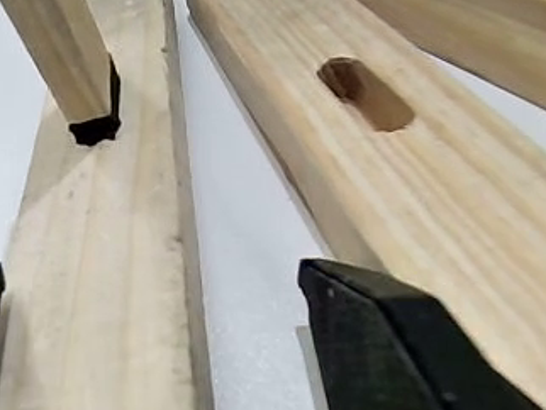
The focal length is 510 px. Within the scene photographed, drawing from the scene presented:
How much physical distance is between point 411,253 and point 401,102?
0.048 m

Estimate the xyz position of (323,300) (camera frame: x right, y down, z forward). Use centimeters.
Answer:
(0.8, 1.6, 8.8)

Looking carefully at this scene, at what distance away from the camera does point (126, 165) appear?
0.381 ft

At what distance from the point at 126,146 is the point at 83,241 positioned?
31mm

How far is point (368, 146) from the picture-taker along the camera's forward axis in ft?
0.401

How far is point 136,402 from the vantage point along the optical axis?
3.04 inches

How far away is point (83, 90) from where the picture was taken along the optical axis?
0.115 meters

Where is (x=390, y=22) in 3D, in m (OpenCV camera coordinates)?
(0.039, -0.062, 0.194)

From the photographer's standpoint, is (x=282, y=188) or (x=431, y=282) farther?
(x=282, y=188)

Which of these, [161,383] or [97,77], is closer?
[161,383]

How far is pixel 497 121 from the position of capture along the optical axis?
126 mm

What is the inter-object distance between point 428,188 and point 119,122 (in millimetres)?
74

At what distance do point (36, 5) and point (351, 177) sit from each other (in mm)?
76

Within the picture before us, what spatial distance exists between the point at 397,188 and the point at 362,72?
0.154 feet

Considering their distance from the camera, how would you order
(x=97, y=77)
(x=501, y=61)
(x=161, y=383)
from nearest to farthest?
1. (x=161, y=383)
2. (x=97, y=77)
3. (x=501, y=61)

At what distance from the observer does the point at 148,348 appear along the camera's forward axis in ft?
0.272

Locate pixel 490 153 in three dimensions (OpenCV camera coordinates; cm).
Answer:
(4.4, -1.0, 11.8)

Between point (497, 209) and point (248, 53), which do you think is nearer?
point (497, 209)

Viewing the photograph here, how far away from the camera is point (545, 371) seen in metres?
0.082

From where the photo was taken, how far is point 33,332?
0.085 meters

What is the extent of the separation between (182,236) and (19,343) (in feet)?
0.121

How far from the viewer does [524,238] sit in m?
0.102

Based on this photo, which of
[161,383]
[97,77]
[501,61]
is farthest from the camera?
[501,61]
